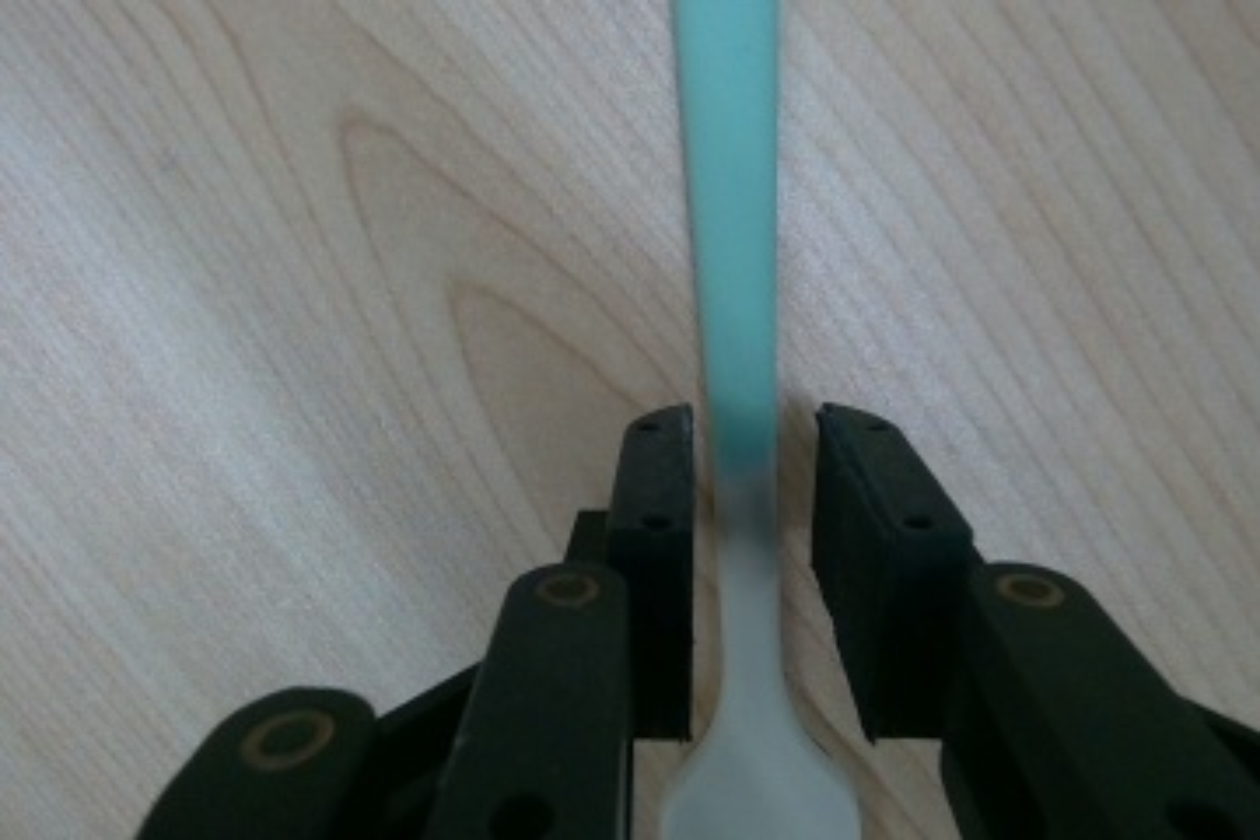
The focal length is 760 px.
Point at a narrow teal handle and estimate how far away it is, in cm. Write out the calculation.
Position in the image: (726, 103)
Edge pixels: (694, 239), (775, 239)
Apparent size = 775 - 694 = 81 px
Actual size ~ 1.2 cm
Depth = focal length * actual size / apparent size = 760 * 1.2 / 81 = 11.3 cm
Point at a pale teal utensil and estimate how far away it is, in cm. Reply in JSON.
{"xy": [761, 789], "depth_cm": 10.4}
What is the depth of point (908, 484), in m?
0.078
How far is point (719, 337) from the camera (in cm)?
11.2
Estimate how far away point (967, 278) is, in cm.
11.4
